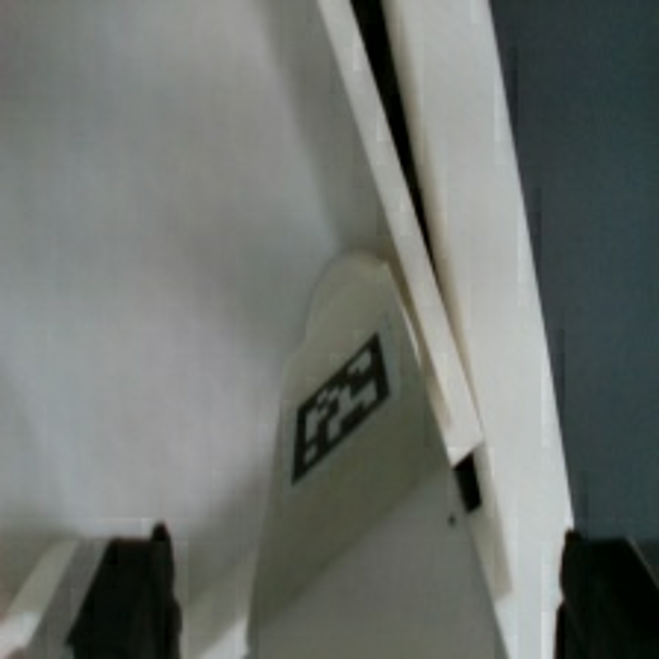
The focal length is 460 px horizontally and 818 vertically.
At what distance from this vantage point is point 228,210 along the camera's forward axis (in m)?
0.15

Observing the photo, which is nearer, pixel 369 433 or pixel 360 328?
pixel 369 433

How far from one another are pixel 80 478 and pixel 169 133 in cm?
7.3

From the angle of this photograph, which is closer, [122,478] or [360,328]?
[360,328]

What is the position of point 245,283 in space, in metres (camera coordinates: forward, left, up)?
(0.150, 0.029, 0.007)

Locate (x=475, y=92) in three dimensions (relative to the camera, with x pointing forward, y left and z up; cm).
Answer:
(11.8, -3.6, 3.3)

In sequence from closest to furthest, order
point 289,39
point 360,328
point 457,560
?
point 457,560, point 360,328, point 289,39

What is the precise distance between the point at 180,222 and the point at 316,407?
0.240 feet

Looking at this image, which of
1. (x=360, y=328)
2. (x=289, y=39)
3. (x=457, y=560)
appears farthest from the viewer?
(x=289, y=39)

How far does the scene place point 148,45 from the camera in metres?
0.14

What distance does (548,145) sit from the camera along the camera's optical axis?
0.15 m

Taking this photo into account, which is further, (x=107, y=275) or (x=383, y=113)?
(x=107, y=275)

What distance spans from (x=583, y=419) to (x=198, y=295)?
0.14 m

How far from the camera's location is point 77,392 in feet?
0.51

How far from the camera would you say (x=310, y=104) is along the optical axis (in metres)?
0.14

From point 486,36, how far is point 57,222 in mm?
131

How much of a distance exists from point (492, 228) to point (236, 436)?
8.8cm

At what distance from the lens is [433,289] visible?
128 millimetres

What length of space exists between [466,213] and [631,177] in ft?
0.23

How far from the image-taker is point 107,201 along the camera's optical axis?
0.15m

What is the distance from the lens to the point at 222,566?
6.38 inches

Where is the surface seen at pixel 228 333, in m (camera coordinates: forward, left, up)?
(0.152, 0.035, -0.002)

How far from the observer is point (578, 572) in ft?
0.25
